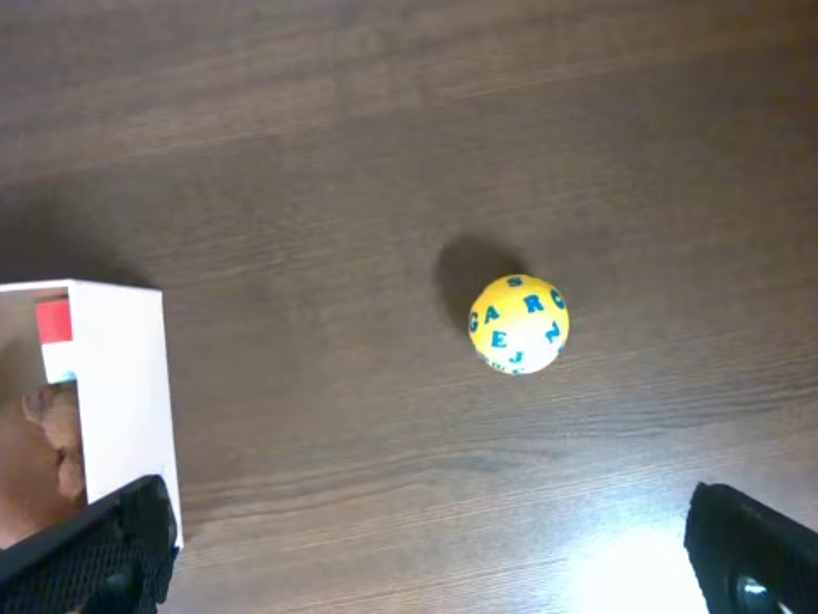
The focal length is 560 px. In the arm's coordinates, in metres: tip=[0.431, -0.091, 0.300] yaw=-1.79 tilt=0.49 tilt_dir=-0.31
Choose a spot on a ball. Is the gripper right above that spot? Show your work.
Ball: pixel (520, 309)
Spot straight below the gripper: (418, 376)
Error right in the image ≈ 0.062 m
Error up in the image ≈ 0.047 m
Image right, in the arm's axes = (cos(yaw), sin(yaw)) = (cos(-1.79), sin(-1.79)) = (-0.217, -0.976)
Image up, in the arm's axes = (-sin(yaw), cos(yaw)) = (0.976, -0.217)
Move = error right · image right + error up · image up = 0.062 · (-0.217, -0.976) + 0.047 · (0.976, -0.217) = (0.032, -0.071) m
Target = tip + move = (0.431, -0.091) + (0.032, -0.071) = (0.463, -0.162) m
Distance to move = √(0.032² + (-0.071)²) = 0.078 m
Lined up (within 0.02 m)? 0.078 ≥ 0.02, so no
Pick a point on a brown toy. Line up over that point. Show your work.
Brown toy: pixel (28, 486)
Spot straight below the gripper: (418, 376)
Error right in the image ≈ -0.234 m
Error up in the image ≈ -0.062 m
Image right, in the arm's axes = (cos(yaw), sin(yaw)) = (cos(-1.79), sin(-1.79)) = (-0.217, -0.976)
Image up, in the arm's axes = (-sin(yaw), cos(yaw)) = (0.976, -0.217)
Move = error right · image right + error up · image up = -0.234 · (-0.217, -0.976) + (-0.062) · (0.976, -0.217) = (-0.010, 0.242) m
Target = tip + move = (0.431, -0.091) + (-0.010, 0.242) = (0.421, 0.151) m
Distance to move = √((-0.010)² + 0.242²) = 0.242 m
Already lined up (within 0.02 m)? 0.242 ≥ 0.02, so no
